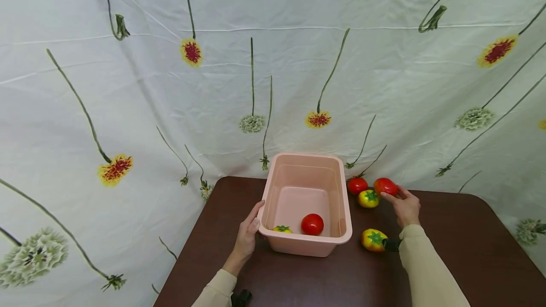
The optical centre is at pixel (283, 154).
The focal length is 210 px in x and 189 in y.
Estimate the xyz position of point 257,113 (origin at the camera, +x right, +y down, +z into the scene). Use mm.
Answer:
(-75, -128, 586)

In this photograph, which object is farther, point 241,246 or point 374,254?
point 374,254

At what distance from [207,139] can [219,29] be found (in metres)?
0.33

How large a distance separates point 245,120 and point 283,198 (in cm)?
34.4

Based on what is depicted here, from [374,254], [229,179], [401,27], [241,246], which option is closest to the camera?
[401,27]

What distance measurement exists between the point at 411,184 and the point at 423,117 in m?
0.37

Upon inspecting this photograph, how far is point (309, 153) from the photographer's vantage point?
699 millimetres

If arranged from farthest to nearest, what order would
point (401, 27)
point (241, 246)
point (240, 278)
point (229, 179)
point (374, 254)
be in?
point (229, 179) > point (374, 254) > point (240, 278) > point (241, 246) > point (401, 27)

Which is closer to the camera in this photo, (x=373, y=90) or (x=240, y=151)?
(x=373, y=90)

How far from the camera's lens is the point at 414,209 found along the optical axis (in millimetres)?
553

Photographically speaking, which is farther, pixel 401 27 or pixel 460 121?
pixel 460 121

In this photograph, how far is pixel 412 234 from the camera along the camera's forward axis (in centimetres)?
49.3

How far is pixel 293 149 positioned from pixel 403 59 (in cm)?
39.3

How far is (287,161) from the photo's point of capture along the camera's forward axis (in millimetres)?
739

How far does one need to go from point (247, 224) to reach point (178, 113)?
0.38 m

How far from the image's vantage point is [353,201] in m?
0.76

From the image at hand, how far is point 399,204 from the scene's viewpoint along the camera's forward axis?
0.58 meters

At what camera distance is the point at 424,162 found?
0.68 meters

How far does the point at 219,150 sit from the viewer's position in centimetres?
69.3

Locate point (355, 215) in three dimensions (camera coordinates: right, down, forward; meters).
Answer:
(0.264, 0.254, 0.757)

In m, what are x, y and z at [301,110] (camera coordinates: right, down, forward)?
(0.050, -0.137, 0.587)

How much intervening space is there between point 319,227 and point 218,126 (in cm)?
45.3

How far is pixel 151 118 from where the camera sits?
0.51 meters
